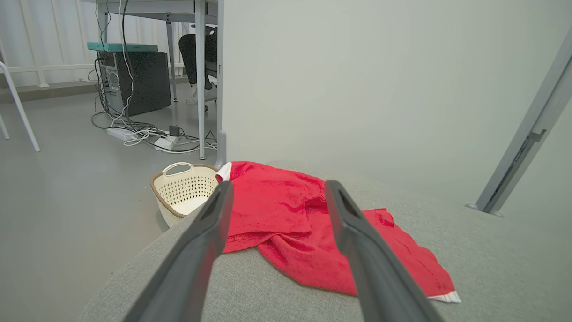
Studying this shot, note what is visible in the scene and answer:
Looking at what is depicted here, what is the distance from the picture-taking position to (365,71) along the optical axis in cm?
70.4

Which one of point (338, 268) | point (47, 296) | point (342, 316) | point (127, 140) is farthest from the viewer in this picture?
point (127, 140)

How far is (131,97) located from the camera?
1584 millimetres

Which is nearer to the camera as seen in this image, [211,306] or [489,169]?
[211,306]

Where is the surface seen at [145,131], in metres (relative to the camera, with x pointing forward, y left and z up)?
(1.550, 0.955, 0.202)

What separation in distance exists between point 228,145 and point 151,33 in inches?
72.84

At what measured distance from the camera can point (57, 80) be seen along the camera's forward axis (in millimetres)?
1943

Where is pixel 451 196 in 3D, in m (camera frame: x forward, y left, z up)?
(0.714, -0.526, -0.112)

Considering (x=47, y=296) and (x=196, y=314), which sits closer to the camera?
(x=196, y=314)

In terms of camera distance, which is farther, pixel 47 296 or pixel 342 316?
pixel 47 296

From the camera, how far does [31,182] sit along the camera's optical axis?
0.978 m

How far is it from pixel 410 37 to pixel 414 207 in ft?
1.625

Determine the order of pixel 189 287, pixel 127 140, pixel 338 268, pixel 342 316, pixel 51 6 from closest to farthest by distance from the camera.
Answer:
pixel 189 287 → pixel 342 316 → pixel 338 268 → pixel 127 140 → pixel 51 6

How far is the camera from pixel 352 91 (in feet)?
2.417

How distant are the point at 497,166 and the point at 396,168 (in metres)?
0.273

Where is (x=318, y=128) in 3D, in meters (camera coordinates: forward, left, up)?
(0.821, -0.115, 0.117)

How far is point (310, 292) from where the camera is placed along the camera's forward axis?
0.226 meters

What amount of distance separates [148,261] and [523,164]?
905 millimetres

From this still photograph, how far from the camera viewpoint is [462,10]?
0.570 metres

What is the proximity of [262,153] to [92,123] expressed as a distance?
5.014 feet

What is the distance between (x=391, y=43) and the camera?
0.655m

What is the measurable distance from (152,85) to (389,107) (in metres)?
1.772

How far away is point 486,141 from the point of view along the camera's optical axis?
2.087 ft
